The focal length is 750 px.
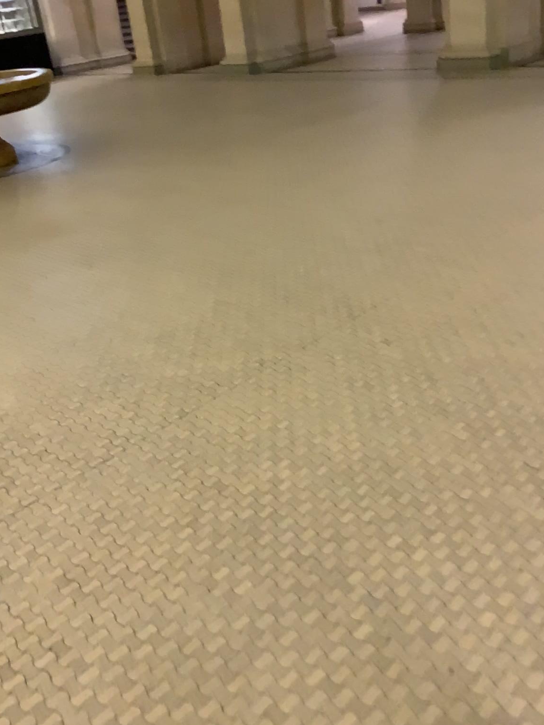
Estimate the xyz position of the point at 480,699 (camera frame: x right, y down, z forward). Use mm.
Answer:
(413, 664, 1529)

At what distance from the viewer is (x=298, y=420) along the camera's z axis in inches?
99.7

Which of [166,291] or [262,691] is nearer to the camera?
[262,691]

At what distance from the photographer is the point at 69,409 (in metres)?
2.79

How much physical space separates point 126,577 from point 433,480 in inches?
34.7

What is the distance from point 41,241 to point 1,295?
89 cm

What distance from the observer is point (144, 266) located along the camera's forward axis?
13.6 feet

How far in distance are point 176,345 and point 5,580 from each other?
1358 mm

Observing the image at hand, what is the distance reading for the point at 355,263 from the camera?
3795mm

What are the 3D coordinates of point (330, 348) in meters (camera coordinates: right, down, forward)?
(0.23, -0.05, 2.97)

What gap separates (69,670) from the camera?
1.73m

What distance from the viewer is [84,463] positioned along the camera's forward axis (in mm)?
2461

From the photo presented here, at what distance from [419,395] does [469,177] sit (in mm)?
2804

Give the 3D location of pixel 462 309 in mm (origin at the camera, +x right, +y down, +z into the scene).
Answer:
(800, -222, 3147)

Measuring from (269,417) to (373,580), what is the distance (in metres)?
0.84

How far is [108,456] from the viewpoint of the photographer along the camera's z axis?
2481mm

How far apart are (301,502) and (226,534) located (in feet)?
0.77

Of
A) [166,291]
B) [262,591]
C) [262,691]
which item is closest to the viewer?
[262,691]

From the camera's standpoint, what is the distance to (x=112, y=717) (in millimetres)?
1607

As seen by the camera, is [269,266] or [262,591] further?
[269,266]

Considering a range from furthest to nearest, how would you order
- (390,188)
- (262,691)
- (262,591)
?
1. (390,188)
2. (262,591)
3. (262,691)

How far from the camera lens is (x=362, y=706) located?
1.55 meters
